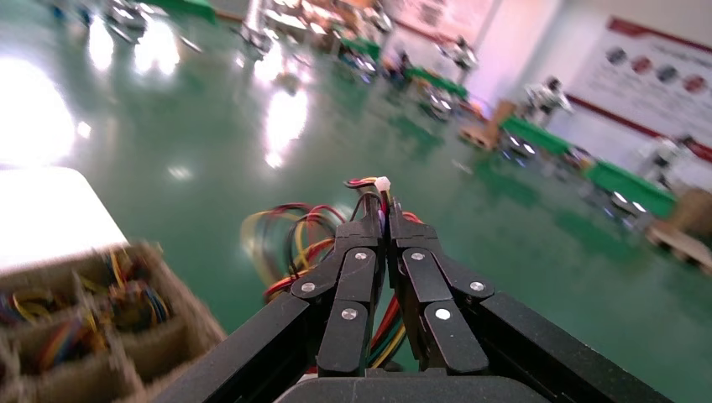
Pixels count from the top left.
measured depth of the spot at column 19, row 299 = 0.457 m
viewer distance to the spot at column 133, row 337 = 0.475 m
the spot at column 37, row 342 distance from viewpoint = 0.443 m
